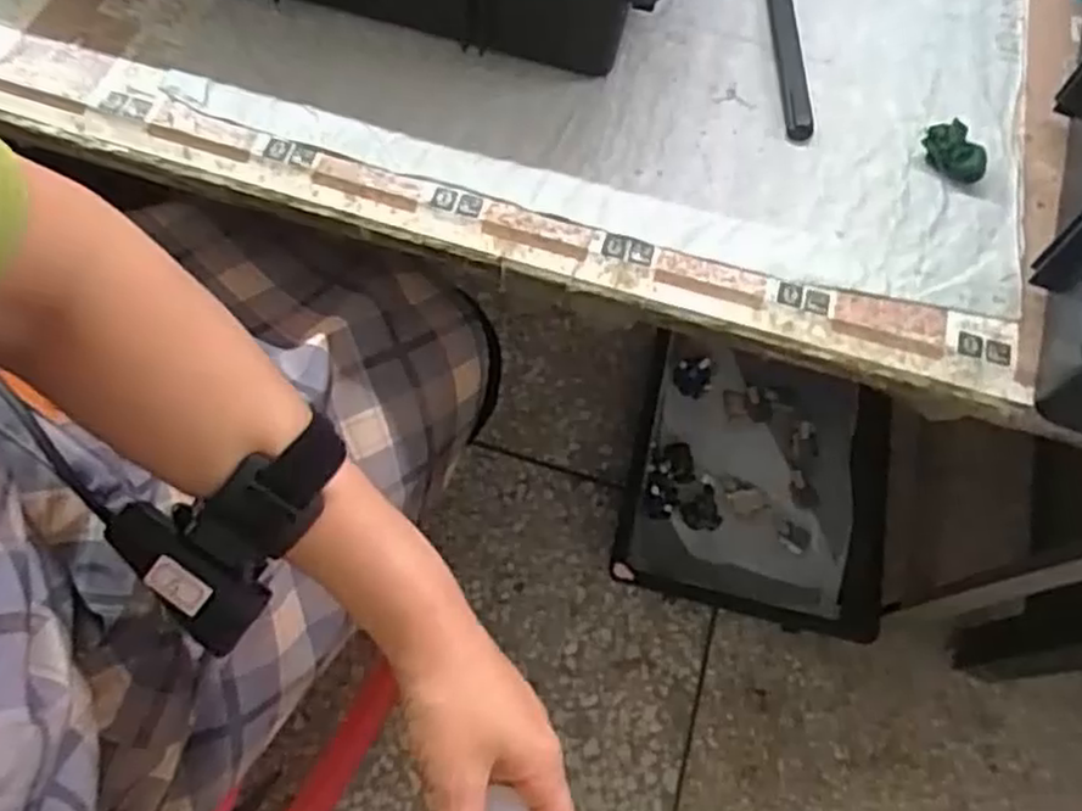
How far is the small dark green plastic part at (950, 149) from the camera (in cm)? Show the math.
Opposite edges: (959, 118), (959, 187)
Physical size ~ 4.0 cm
Size in the image = 187 - 118 = 69 px
Focal length ~ 900 px
Distance = focal length * physical size / size in the image = 900 * 4.0 / 69 = 52.2 cm
